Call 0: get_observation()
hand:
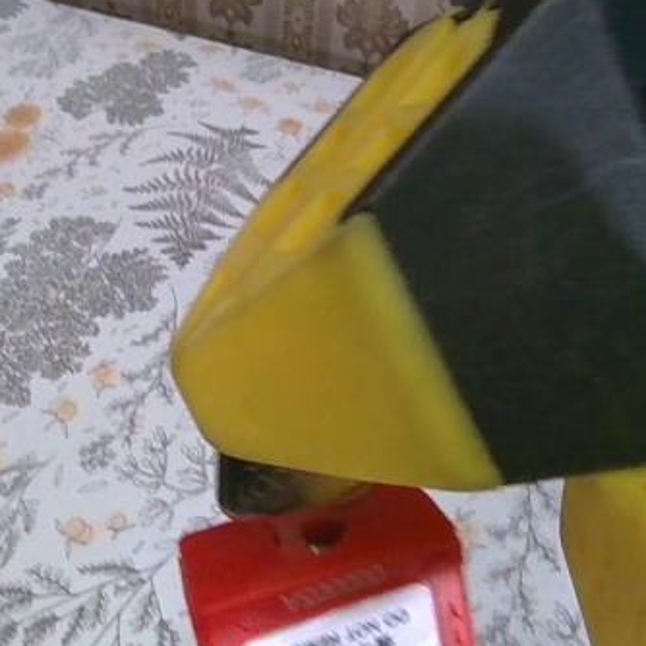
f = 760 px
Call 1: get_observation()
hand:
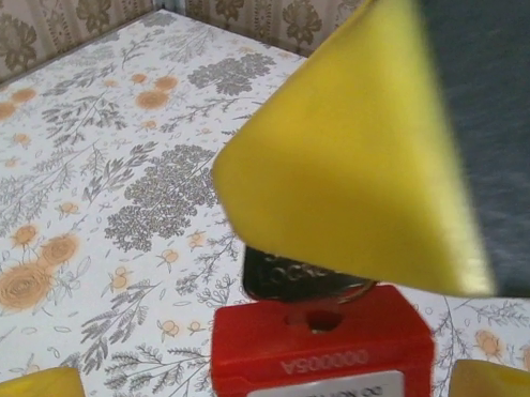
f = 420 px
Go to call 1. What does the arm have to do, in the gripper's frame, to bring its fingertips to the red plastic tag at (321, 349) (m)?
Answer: right by 0.010; up by 0.023; back by 0.014
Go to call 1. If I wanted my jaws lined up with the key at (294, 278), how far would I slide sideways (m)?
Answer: right by 0.005
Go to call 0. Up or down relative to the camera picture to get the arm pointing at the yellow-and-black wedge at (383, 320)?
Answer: up
